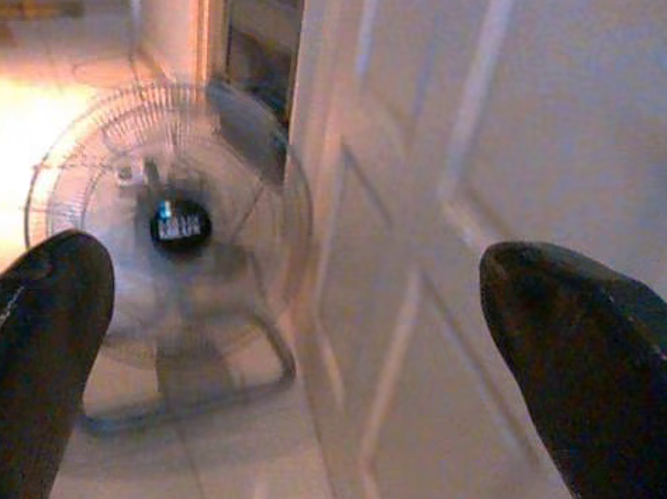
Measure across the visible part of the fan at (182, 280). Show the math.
True size ≈ 55.9 cm
Endpoints: (133, 86), (215, 405)
Size in the image = √((215 - 133)² + (405 - 86)²) = 329 px
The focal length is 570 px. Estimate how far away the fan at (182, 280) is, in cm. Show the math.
Distance = focal length · true size / size in the image = 570 · 55.9 / 329 = 96.8 cm
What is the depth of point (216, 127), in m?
0.892
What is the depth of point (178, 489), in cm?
86.6
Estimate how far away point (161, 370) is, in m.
1.048
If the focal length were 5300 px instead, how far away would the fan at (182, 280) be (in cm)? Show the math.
Distance = focal length · true size / size in the image = 5300 · 55.9 / 329 = 900.5 cm
